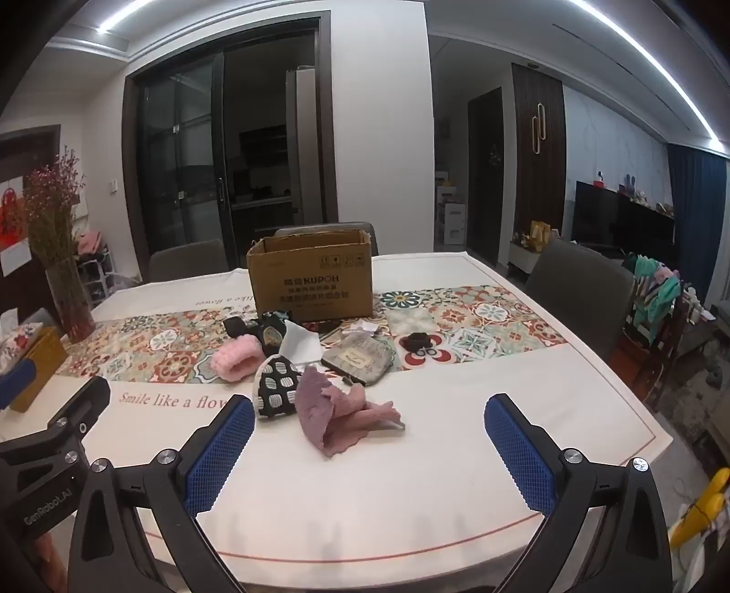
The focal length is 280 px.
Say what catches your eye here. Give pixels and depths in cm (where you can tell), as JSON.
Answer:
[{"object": "grey-green pouch", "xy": [358, 363], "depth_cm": 42.0}, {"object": "crumpled mauve cloth", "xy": [338, 415], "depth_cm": 29.9}, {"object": "white cloth", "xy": [301, 347], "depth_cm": 46.6}, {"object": "black-and-white patterned pouch", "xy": [276, 386], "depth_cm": 34.3}, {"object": "pink fluffy band", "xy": [235, 361]}, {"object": "open cardboard box", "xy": [310, 285], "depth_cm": 51.6}]

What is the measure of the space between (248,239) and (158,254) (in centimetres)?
285.0

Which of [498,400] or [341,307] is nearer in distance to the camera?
[498,400]

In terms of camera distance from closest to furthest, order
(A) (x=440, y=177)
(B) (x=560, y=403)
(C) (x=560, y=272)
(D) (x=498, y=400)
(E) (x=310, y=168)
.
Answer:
1. (D) (x=498, y=400)
2. (B) (x=560, y=403)
3. (C) (x=560, y=272)
4. (E) (x=310, y=168)
5. (A) (x=440, y=177)

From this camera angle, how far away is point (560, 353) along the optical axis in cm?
42.3

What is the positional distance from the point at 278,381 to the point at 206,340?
0.871ft

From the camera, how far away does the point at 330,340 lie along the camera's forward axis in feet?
1.639

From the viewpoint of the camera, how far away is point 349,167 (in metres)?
1.479

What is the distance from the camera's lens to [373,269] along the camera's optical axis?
2.682 feet

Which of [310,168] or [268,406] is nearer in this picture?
[268,406]

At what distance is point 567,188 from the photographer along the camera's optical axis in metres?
2.254

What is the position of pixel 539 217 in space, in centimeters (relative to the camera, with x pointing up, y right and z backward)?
(100.0, 175.7, -239.4)

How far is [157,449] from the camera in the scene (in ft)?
0.874

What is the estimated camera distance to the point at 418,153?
4.790 feet

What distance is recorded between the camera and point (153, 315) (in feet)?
2.031

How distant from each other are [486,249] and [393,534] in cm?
348.0

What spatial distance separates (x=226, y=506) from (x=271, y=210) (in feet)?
12.116

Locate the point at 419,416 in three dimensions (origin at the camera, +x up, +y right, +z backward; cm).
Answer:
(-13.0, 6.3, -33.7)
